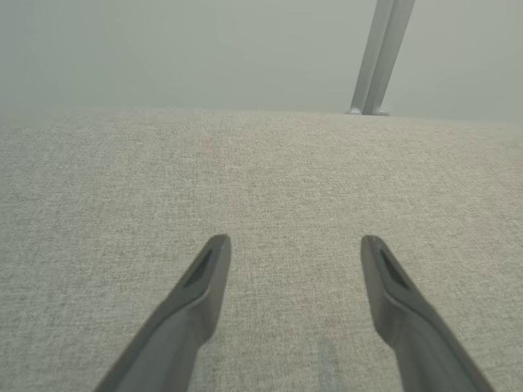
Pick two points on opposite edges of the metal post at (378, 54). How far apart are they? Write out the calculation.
Real size ≈ 5.9 cm
Opposite edges: (364, 51), (396, 59)
Size in the image = √((396 - 364)² + (59 - 51)²) = 33 px
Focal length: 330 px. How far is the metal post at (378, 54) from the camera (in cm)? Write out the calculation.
Depth = focal length × real size / size in the image = 330 × 5.9 / 33 = 59.0 cm
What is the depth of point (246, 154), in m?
0.237
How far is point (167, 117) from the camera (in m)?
0.265
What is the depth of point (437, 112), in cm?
65.8
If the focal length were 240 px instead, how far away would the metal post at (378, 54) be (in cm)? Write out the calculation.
Depth = focal length × real size / size in the image = 240 × 5.9 / 33 = 42.9 cm
